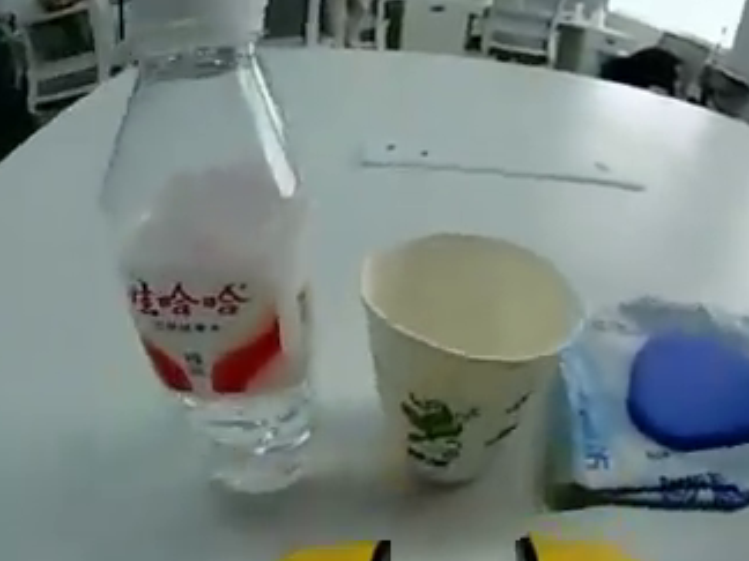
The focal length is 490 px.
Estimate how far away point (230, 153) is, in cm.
9.5
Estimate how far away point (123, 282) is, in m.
0.108
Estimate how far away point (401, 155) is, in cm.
42.8
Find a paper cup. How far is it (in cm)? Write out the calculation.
Pixel: (470, 312)
Edges: (461, 236), (495, 450)
Apparent size = sqrt((495 - 461)^2 + (450 - 236)^2) = 217 px
Actual size: about 7.7 cm
Depth = focal length * actual size / apparent size = 490 * 7.7 / 217 = 17.4 cm
